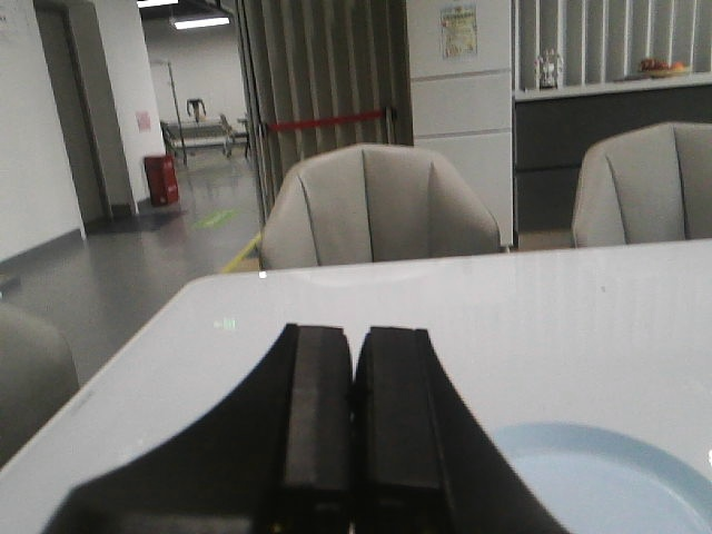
Checking: how far is point (171, 359) from my camera right now, in cm? Return JSON.
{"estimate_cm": 64.2}
Depth check: which is nearer the camera, point (150, 395) or point (186, 451)? Return JSON.
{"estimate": "point (186, 451)"}
Tell me the distance between point (171, 359) and point (150, 395). I need it in cm. Return JSON.
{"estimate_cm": 7.9}
Depth estimate for point (584, 466), please. I need it in cm. Return JSON.
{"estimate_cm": 40.1}
Would you say point (442, 325) sits under 40 cm away from the camera? Return JSON.
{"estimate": false}
In the actual world, point (37, 496) is how far from point (584, 466), in cm? Return JSON.
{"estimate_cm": 41.8}
